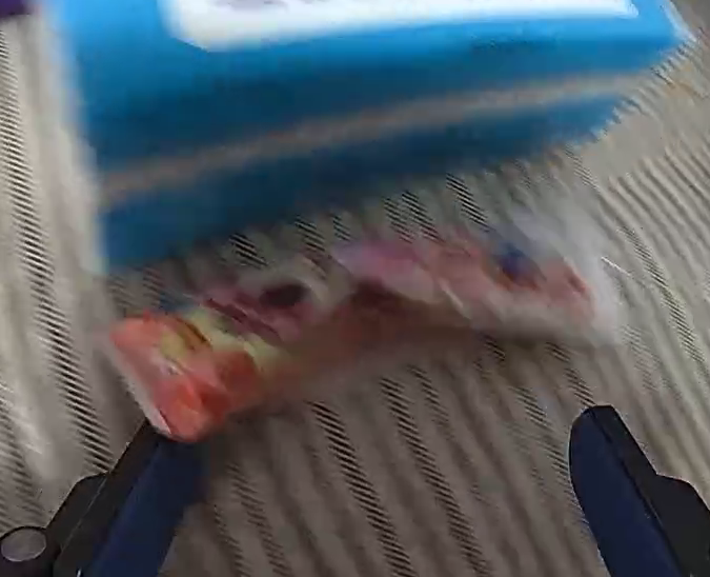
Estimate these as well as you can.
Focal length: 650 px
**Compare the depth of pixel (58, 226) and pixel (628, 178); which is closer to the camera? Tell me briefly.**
pixel (58, 226)

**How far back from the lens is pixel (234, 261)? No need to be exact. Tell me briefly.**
Estimated at 15cm.

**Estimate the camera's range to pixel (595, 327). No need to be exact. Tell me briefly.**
The camera is 17cm from pixel (595, 327).

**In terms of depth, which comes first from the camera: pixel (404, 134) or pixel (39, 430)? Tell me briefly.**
Pixel (39, 430) is closer.

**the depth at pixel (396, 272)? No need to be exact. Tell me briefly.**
Roughly 14cm.

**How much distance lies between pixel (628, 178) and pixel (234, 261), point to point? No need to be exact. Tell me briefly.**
Approximately 14cm.

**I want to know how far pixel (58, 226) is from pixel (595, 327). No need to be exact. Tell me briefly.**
I'd say 14cm.

